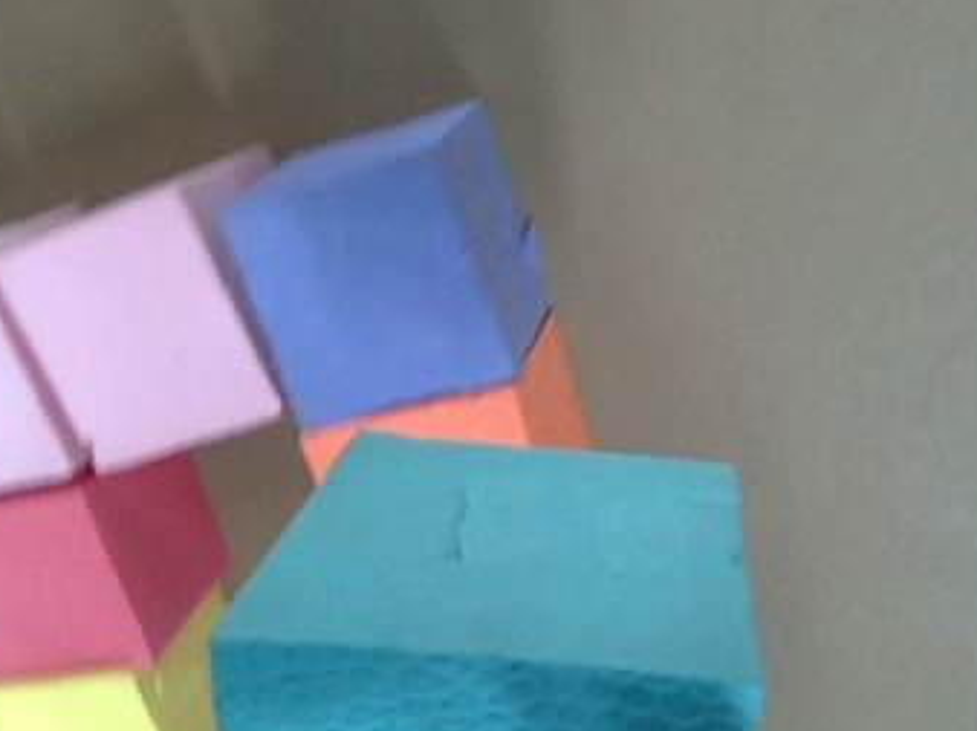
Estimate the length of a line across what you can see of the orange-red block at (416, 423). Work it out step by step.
Actual size ≈ 8.2 cm
Edges: (304, 455), (574, 379)
Apparent size = √((574 - 304)² + (455 - 379)²) = 280 px
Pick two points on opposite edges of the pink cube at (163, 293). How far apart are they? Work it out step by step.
Actual size ≈ 6.4 cm
Edges: (126, 201), (219, 434)
Apparent size = √((219 - 126)² + (434 - 201)²) = 251 px
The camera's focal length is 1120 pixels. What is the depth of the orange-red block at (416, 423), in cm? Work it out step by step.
Depth = focal length × actual size / apparent size = 1120 × 8.2 / 280 = 32.8 cm
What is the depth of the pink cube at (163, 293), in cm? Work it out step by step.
Depth = focal length × actual size / apparent size = 1120 × 6.4 / 251 = 28.6 cm
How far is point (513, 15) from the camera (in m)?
0.299
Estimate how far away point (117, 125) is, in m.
0.326
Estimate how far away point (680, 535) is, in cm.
14.7
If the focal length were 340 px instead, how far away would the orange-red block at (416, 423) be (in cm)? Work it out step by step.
Depth = focal length × actual size / apparent size = 340 × 8.2 / 280 = 10.0 cm
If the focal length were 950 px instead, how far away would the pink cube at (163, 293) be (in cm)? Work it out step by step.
Depth = focal length × actual size / apparent size = 950 × 6.4 / 251 = 24.2 cm
